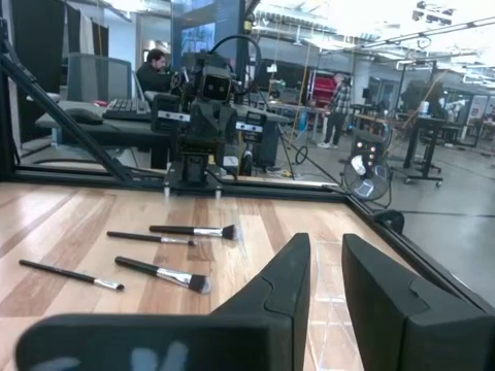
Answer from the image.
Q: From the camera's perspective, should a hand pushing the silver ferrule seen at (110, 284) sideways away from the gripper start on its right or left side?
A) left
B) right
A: B
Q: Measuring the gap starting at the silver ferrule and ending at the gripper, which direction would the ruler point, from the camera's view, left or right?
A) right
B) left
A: A
